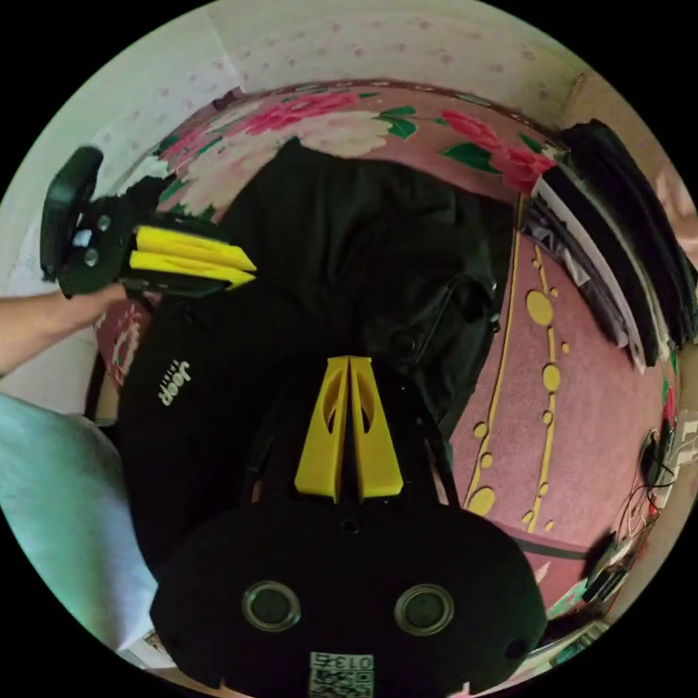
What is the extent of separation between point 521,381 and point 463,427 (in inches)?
3.70

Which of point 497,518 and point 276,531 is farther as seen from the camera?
point 497,518

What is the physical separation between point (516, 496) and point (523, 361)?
0.164 meters

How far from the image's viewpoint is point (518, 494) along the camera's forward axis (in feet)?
0.550

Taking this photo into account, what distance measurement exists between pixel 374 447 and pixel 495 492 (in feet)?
0.752

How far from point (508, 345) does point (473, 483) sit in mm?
165

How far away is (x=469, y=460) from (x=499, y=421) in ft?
0.181

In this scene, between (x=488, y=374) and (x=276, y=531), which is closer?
(x=276, y=531)

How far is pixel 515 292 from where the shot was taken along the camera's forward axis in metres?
0.232

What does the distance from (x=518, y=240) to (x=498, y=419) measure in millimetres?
279

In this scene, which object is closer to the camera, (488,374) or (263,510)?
(263,510)

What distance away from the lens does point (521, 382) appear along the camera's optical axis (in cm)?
20.3

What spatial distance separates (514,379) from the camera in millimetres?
205

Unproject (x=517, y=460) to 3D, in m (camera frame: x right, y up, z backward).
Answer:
(0.196, -0.125, -0.180)

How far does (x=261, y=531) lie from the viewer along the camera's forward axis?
39 millimetres

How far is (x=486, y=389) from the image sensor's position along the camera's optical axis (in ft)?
0.679

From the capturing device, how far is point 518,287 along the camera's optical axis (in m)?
0.233

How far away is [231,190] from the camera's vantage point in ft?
1.170

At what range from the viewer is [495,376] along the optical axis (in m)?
0.209

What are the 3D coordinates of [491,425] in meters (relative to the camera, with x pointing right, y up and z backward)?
(0.158, -0.082, -0.196)

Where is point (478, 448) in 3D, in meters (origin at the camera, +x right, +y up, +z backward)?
(0.142, -0.106, -0.192)
